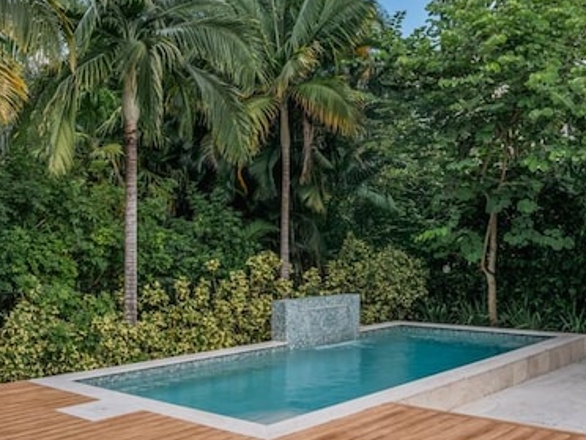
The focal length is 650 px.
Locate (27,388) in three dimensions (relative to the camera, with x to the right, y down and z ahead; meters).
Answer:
(-2.54, 1.62, 6.40)

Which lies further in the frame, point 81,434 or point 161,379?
point 161,379

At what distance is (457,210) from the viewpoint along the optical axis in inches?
447

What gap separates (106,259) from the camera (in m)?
9.04

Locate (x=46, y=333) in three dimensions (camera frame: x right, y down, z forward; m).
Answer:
(-2.69, 1.24, 7.28)

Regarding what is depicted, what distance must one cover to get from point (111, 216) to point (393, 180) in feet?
17.7

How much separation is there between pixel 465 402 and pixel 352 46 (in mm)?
6886

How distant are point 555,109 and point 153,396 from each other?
6649mm

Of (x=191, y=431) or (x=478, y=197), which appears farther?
(x=478, y=197)

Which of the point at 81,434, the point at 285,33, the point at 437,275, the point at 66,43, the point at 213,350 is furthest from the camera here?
the point at 437,275

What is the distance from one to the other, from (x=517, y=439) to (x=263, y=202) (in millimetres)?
8823

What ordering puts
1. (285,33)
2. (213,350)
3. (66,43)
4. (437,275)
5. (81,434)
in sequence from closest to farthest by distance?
(81,434), (66,43), (213,350), (285,33), (437,275)

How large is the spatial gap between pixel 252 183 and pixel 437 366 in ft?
17.7

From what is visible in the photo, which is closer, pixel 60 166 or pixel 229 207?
pixel 60 166

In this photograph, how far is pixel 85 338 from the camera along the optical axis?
7.74m

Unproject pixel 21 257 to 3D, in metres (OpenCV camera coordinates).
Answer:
(-3.14, 0.44, 7.74)

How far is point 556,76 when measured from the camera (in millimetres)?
8940

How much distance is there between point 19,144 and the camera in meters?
8.47

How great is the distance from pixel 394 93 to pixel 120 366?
263 inches

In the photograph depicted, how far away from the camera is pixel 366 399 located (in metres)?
5.82

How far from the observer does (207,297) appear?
9257 mm

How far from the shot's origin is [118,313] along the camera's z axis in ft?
28.2

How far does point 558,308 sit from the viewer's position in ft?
38.2
